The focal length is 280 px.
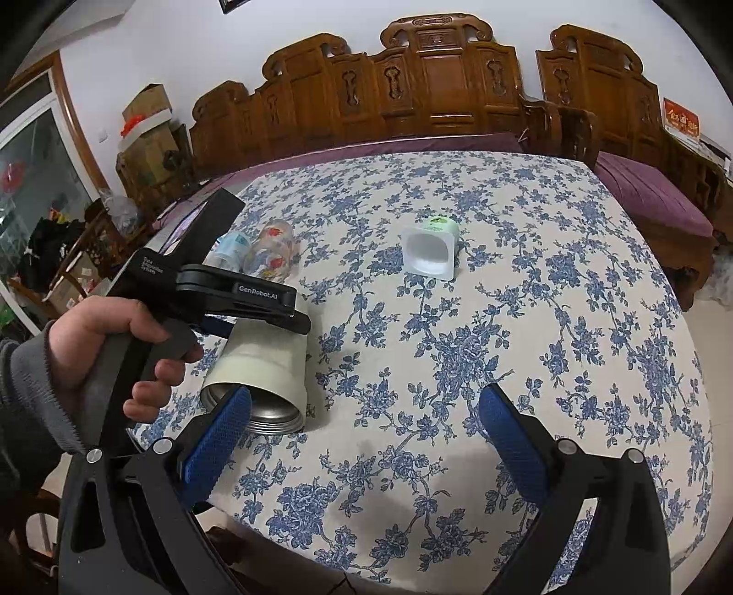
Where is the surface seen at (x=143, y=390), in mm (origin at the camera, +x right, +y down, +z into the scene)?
(-146, 54, 138)

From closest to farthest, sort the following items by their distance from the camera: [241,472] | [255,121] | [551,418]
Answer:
[551,418], [241,472], [255,121]

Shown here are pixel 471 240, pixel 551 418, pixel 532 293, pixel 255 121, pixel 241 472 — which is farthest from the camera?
pixel 255 121

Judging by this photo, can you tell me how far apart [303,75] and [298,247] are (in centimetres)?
134.1

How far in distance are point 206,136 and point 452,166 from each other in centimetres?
186.2

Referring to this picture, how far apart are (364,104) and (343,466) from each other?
146.7cm

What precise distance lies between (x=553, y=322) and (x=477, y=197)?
0.28m

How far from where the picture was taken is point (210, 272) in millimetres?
162

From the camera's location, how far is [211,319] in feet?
0.82

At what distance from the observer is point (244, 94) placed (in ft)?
4.09

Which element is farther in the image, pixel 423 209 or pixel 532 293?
pixel 423 209

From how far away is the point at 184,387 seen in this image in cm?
29.8

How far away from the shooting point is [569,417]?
181mm

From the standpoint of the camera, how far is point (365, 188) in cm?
54.7

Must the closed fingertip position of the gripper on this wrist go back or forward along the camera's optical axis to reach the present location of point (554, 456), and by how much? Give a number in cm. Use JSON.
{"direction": "back", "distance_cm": 6.7}

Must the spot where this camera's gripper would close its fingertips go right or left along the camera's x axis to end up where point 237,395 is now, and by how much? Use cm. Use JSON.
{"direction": "left", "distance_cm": 5.2}

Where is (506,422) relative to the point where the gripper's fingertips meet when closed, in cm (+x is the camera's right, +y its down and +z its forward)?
(5.2, 0.6, -4.0)

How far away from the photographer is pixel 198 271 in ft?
0.52

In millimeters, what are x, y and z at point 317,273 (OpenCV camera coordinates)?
(-66, -50, 388)

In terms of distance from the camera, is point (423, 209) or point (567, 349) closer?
point (567, 349)

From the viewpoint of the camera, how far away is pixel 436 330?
10.95 inches

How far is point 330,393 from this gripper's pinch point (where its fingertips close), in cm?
13.9

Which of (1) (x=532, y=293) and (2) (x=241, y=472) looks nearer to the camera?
(2) (x=241, y=472)

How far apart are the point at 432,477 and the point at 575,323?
0.694 feet

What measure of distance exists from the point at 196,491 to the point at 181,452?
13mm

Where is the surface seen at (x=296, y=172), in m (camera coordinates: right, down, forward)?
(-0.204, -0.408, 0.758)

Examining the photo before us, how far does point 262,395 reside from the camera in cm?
23.9
